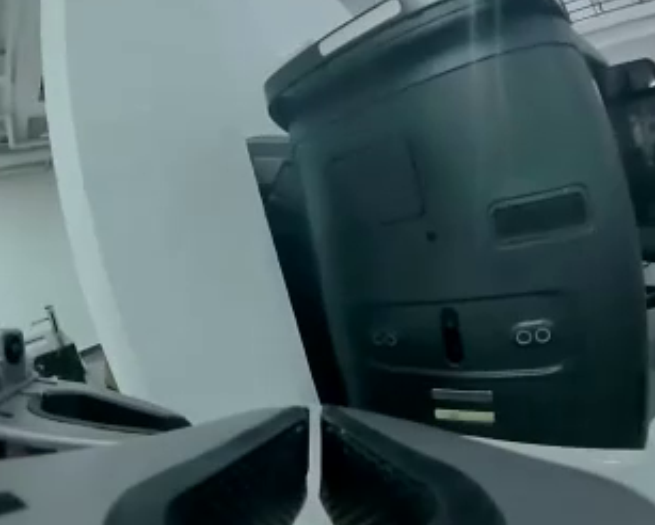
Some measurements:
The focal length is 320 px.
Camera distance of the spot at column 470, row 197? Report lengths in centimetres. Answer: 40.1 cm from the camera.
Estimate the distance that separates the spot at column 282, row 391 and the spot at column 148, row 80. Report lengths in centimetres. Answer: Approximately 46.7 cm.
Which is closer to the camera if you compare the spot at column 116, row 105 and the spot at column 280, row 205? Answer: the spot at column 116, row 105
